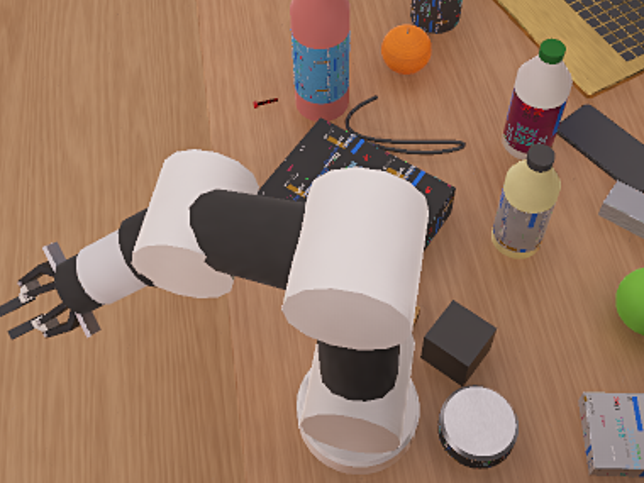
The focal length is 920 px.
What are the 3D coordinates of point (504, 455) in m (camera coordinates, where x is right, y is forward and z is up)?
(0.193, 1.014, -0.226)

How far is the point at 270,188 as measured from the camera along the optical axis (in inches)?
45.52

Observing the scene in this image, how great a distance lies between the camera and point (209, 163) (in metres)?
0.906

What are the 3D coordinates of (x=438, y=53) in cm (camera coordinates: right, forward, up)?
(17.0, 134.6, 27.7)

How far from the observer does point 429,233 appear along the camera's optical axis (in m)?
1.151

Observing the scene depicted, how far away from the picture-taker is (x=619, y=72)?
4.286 ft

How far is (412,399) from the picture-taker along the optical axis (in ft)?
3.418

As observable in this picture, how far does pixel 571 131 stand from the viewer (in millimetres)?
1259

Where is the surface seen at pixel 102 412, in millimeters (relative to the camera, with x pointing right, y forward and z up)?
(-408, 1726, -316)

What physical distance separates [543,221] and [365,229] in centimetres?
44.4

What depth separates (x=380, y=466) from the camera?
1.020m

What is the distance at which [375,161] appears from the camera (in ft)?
3.855

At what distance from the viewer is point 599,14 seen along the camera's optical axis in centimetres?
136.4
